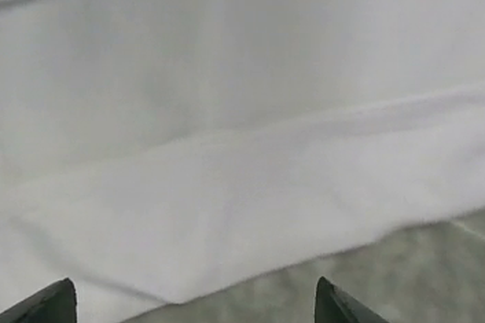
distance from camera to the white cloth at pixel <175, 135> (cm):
28.1
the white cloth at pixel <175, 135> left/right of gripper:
left
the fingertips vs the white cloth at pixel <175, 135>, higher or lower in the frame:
lower
